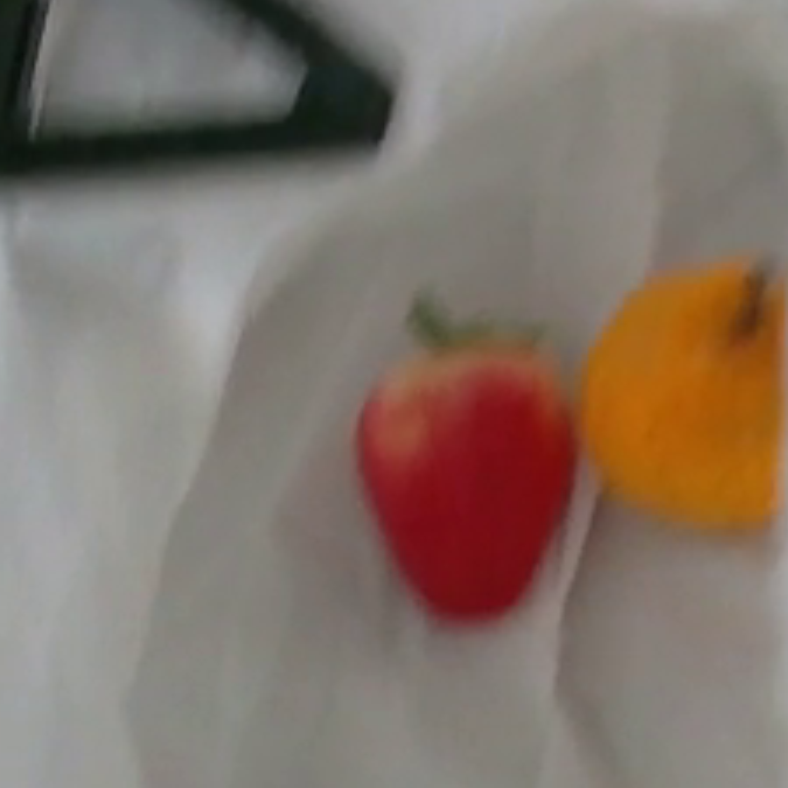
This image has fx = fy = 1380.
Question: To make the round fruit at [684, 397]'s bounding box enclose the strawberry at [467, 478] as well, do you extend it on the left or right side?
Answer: left

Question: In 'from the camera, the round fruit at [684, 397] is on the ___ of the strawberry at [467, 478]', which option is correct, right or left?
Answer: right

